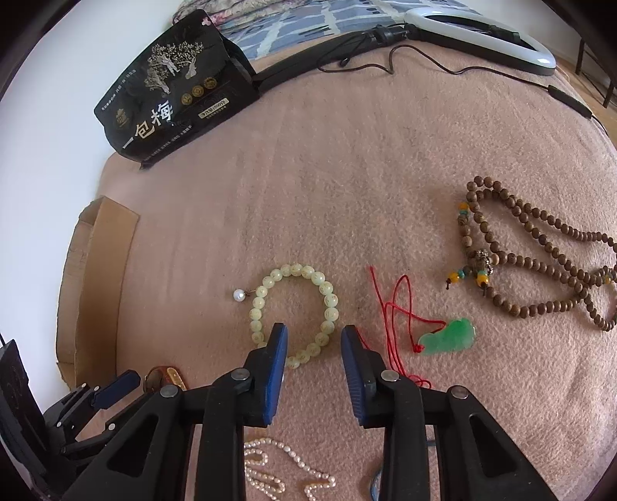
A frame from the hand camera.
Does the camera see the surface at (509, 277) at a greater distance than the surface at (290, 105)? Reply YES or NO.
Answer: NO
Quick one: depth of the surface at (436, 248)?
Answer: It's 11.9 centimetres away.
For this image, is the camera closer to the surface at (265, 454) or not, when compared with the surface at (214, 159)? Reply YES or NO.
Answer: YES
distance from camera to the surface at (374, 445)?
Answer: 10.1 centimetres from the camera.
what is distance of the surface at (201, 217) to the camera
Answer: 19.6 centimetres from the camera.
How far apart are the surface at (374, 445) and the surface at (290, 105) in real space, point to point?
Answer: Around 28.8 centimetres, point to point.
